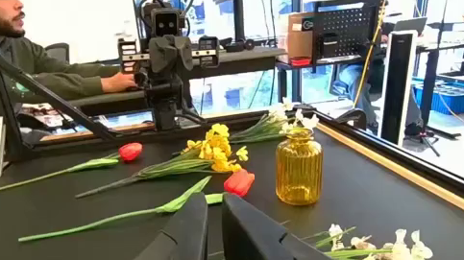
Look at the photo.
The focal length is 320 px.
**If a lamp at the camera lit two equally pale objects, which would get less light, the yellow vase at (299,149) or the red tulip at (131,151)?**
The red tulip.

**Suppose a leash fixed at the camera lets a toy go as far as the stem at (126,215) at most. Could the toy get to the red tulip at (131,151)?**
No.

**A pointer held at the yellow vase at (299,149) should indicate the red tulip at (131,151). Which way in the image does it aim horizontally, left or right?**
Left.

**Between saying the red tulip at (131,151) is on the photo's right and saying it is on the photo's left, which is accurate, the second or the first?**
The second.

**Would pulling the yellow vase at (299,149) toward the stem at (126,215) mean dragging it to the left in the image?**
Yes.

